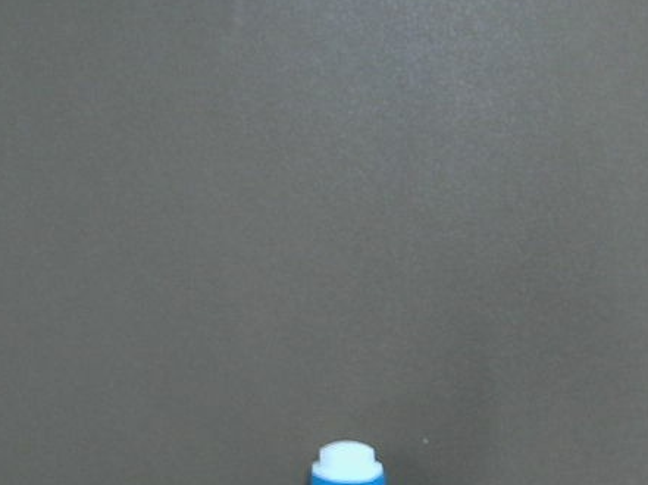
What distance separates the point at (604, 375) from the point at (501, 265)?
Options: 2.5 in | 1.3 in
1.3 in
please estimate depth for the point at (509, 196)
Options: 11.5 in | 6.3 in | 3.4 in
6.3 in
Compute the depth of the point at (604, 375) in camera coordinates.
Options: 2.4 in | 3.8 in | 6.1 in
6.1 in
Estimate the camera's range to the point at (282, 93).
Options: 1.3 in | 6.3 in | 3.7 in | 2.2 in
6.3 in
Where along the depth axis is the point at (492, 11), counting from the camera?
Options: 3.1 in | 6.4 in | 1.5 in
6.4 in
